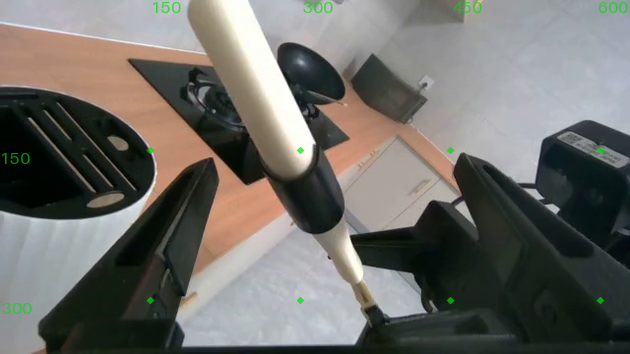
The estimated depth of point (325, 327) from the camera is 5.3 ft.
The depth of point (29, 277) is 0.8 ft.
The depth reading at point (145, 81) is 2.3 ft.
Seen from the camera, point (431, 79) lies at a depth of 5.6 ft.
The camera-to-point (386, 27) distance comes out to 5.5 ft.
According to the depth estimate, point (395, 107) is 5.5 ft from the camera.
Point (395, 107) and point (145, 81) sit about 4.2 ft from each other.
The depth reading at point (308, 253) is 6.3 ft.
